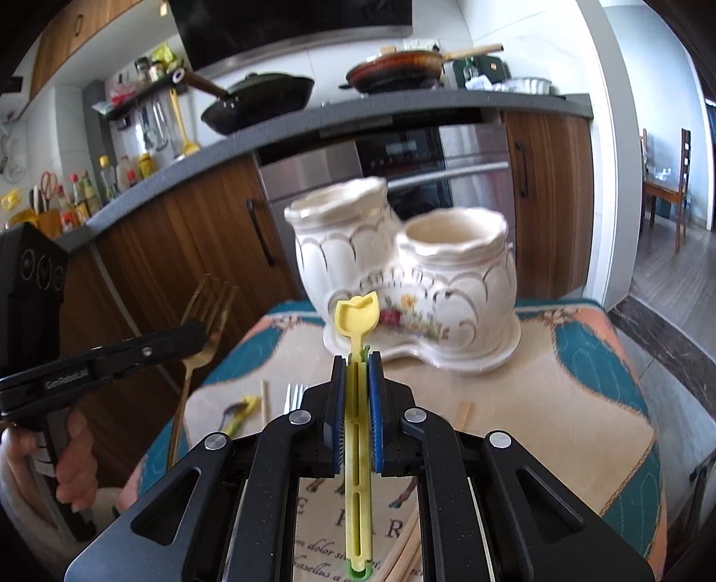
Operator: Which is at a greater distance from the camera, the point at (208, 413) or the point at (159, 265)?
Options: the point at (159, 265) | the point at (208, 413)
Robot: the point at (159, 265)
Operator: Which is at a greater distance from the camera, the point at (193, 215) or the point at (271, 402)?
Options: the point at (193, 215) | the point at (271, 402)
Robot: the point at (193, 215)
Operator: Which is at a greater distance from the camera, the point at (150, 293) or the point at (471, 468)?
Options: the point at (150, 293) | the point at (471, 468)
Robot: the point at (150, 293)
